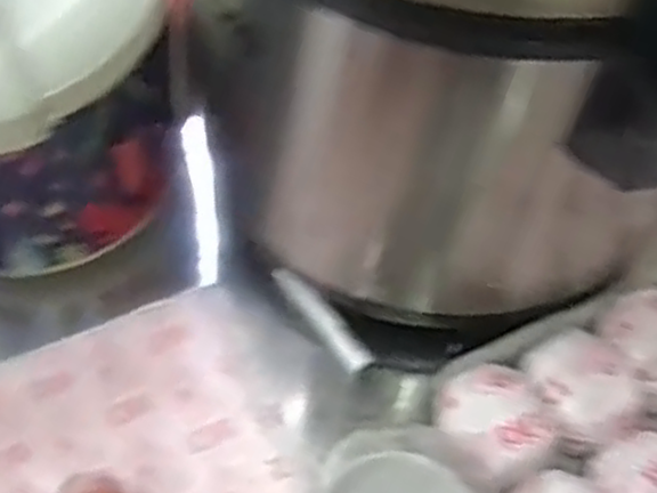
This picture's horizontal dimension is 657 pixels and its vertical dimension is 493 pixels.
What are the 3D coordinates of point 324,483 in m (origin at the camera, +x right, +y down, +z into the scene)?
(-0.003, 0.150, 0.538)

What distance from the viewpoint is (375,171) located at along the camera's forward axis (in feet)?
1.975

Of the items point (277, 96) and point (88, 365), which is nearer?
point (277, 96)

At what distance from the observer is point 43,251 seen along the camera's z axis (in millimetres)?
622

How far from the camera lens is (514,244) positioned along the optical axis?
23.37 inches

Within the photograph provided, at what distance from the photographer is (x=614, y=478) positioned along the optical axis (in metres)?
0.564

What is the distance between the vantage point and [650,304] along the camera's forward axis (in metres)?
0.643

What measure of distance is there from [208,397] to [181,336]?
0.052 m

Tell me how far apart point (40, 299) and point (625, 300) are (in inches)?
18.23

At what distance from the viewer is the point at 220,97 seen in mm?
575

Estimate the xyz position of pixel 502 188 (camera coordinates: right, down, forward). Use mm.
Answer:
(110, -36, 578)

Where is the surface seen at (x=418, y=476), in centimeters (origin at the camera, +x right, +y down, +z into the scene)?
(5.5, 14.5, 54.3)

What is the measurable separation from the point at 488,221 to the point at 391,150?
83 mm

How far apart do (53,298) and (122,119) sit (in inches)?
8.83

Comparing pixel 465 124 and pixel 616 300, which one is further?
pixel 616 300

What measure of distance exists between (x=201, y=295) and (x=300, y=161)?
13.2 centimetres

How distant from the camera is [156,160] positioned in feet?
2.020

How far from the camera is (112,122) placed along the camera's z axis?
555 millimetres

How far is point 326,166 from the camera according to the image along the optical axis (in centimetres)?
60.1

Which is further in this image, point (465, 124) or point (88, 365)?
point (88, 365)

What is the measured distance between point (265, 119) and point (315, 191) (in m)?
0.071
